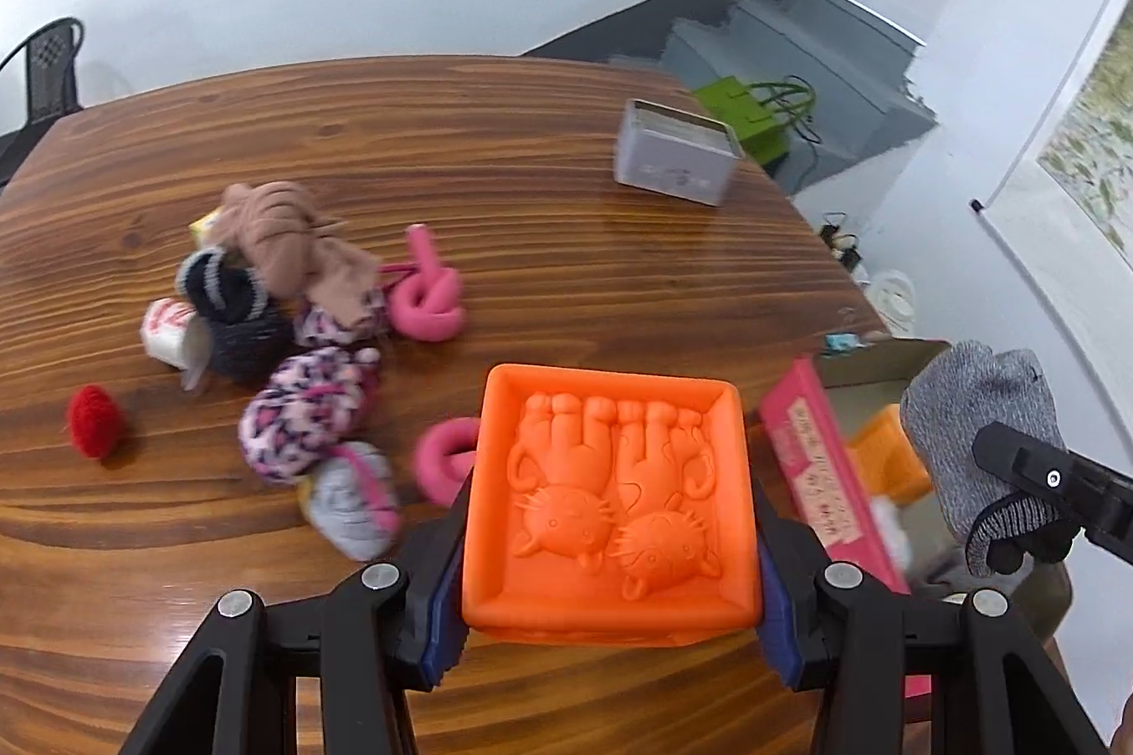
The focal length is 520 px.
Input: To put the leopard-print sock at x=308, y=416 on the opposite side of the orange cube at x=609, y=497 in the camera's view, should it be moved right or left? Answer in JSON.
Output: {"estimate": "right"}
Input: If this photo were printed as a transparency, would the leopard-print sock at x=308, y=416 appear on the left or right when viewed face-up? Answer in JSON.
Output: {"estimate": "left"}
Input: If the orange cube at x=609, y=497 and the black fuzzy sock at x=224, y=299 swapped places, would the orange cube at x=609, y=497 end up farther from the camera than it is now? Answer in JSON.
Output: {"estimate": "yes"}
Input: If you ran np.flipud on the photo, which side would the tan knotted cloth at x=287, y=232 appear on, left or right? Answer in JSON.
Output: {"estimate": "left"}
Input: A laser rangefinder at the camera fires one pulse that strikes both the orange cube at x=609, y=497 and the black fuzzy sock at x=224, y=299. Does the reflection off the orange cube at x=609, y=497 come back earlier? Answer in JSON.
Output: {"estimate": "yes"}
Input: Would the right arm have the shorter reach to the white packet at x=170, y=329, if arms stood at the photo's left and right edges? Answer in JSON.
Output: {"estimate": "no"}
